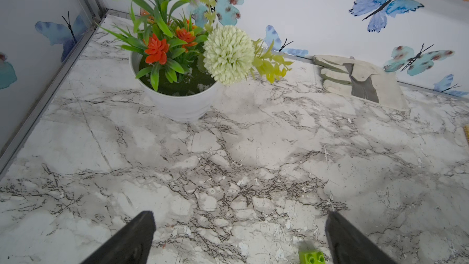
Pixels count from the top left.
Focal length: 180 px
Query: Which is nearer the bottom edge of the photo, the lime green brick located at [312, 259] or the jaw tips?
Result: the lime green brick located at [312, 259]
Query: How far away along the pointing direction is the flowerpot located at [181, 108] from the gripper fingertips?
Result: around 16.9 centimetres
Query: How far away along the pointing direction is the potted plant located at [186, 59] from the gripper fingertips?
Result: around 17.3 centimetres
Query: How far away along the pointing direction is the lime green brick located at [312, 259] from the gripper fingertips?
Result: around 8.4 centimetres
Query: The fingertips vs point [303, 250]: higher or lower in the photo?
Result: higher
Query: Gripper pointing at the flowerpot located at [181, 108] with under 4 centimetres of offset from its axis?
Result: no
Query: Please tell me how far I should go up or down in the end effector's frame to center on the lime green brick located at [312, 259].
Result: 20.6 centimetres down
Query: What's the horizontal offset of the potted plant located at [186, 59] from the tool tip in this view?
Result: 6.5 centimetres to the left
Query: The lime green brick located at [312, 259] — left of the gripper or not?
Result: no
